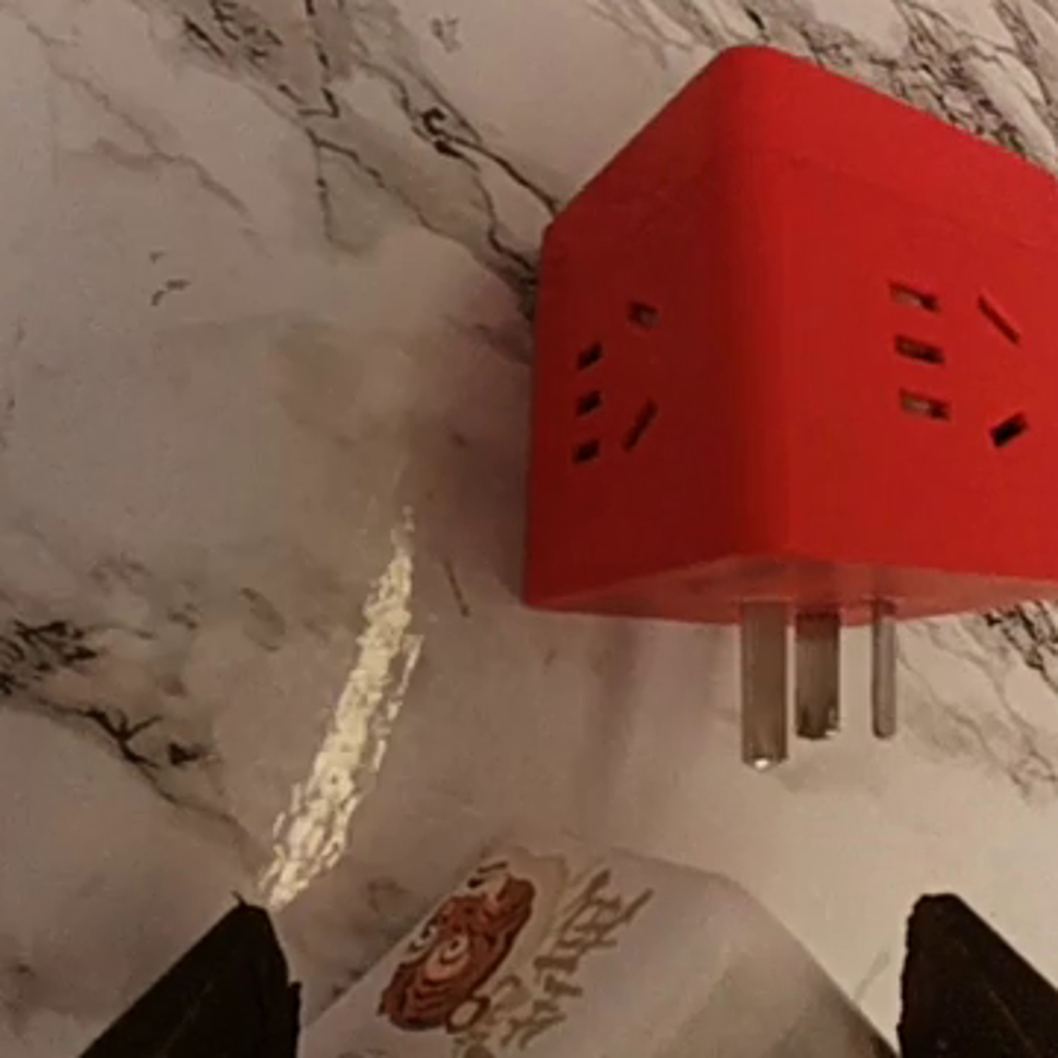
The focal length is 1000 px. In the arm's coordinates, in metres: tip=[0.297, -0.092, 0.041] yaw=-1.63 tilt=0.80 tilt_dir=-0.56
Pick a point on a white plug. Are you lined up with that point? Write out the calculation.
White plug: at (568, 1015)
Where the gripper would land if lowered vertically: (595, 960)
Gap right in the image ≈ -0.007 m
Gap up in the image ≈ -0.002 m
Image right, in the arm's axes = (cos(yaw), sin(yaw)) = (cos(-1.63), sin(-1.63)) = (-0.059, -0.998)
Image up, in the arm's axes = (-sin(yaw), cos(yaw)) = (0.998, -0.059)
Move = gap right × image right + gap up × image up = -0.007 × (-0.059, -0.998) + (-0.002) × (0.998, -0.059) = (-0.002, 0.007) m
Goal = tip + move = (0.297, -0.092) + (-0.002, 0.007) = (0.295, -0.085) m
Distance to move = √((-0.002)² + 0.007²) = 0.007 m
Lined up (within 0.02 m)? 0.007 < 0.02, so yes
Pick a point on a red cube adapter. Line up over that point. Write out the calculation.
Red cube adapter: at (803, 368)
Where the gripper would land if lowered vertically: (595, 960)
Gap right in the image ≈ 0.014 m
Gap up in the image ≈ 0.060 m
Image right, in the arm's axes = (cos(yaw), sin(yaw)) = (cos(-1.63), sin(-1.63)) = (-0.059, -0.998)
Image up, in the arm's axes = (-sin(yaw), cos(yaw)) = (0.998, -0.059)
Move = gap right × image right + gap up × image up = 0.014 × (-0.059, -0.998) + 0.060 × (0.998, -0.059) = (0.059, -0.018) m
Goal = tip + move = (0.297, -0.092) + (0.059, -0.018) = (0.356, -0.110) m
Distance to move = √(0.059² + (-0.018)²) = 0.062 m
Lined up before the move (within 0.02 m)? 0.062 ≥ 0.02, so no
